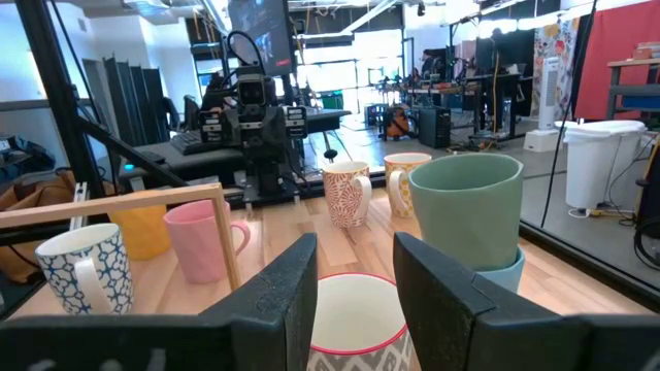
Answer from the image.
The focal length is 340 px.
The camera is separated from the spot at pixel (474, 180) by 0.31 metres.
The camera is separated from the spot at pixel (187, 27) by 4.61 metres.
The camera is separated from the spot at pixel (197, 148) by 1.09 metres.
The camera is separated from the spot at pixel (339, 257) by 0.50 metres.
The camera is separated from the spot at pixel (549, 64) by 3.97 metres.
